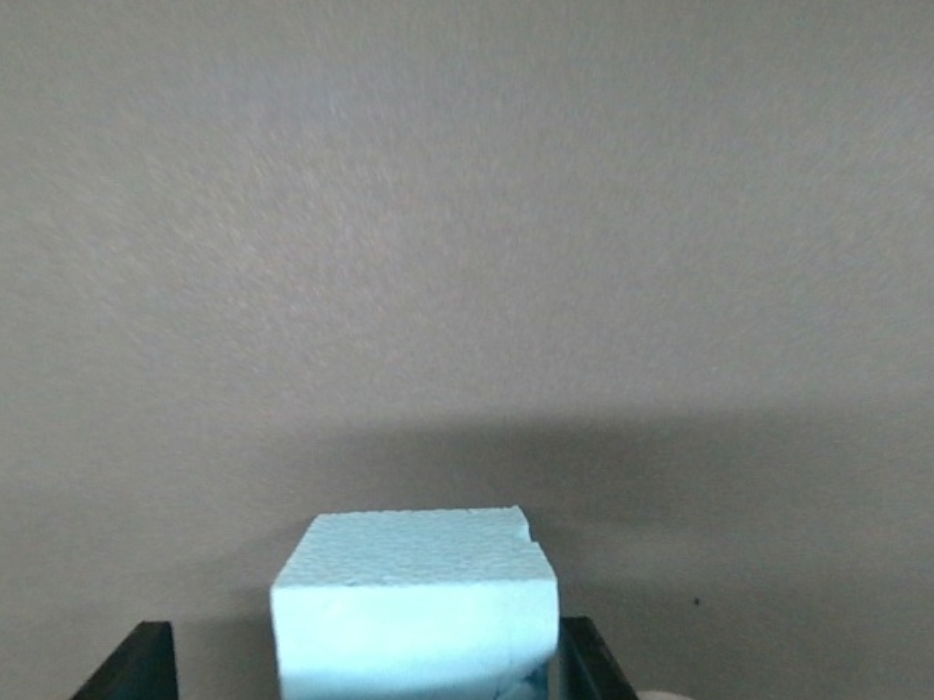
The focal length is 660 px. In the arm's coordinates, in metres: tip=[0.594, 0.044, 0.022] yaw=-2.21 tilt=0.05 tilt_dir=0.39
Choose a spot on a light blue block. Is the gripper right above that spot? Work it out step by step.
Light blue block: at (417, 617)
Going straight down, the gripper lands at: (369, 662)
Gap right in the image: about 0.014 m
Gap up in the image: about 0.025 m
Image right, in the arm's axes = (cos(yaw), sin(yaw)) = (cos(-2.21), sin(-2.21)) = (-0.597, -0.803)
Image up, in the arm's axes = (-sin(yaw), cos(yaw)) = (0.803, -0.597)
Move = gap right * image right + gap up * image up = 0.014 * (-0.597, -0.803) + 0.025 * (0.803, -0.597) = (0.012, -0.026) m
New position = tip + move = (0.594, 0.044) + (0.012, -0.026) = (0.606, 0.018) m
Length of the move = sqrt(0.012^2 + (-0.026)^2) = 0.029 m
Lined up (within 0.02 m)? 0.029 >= 0.02, so no
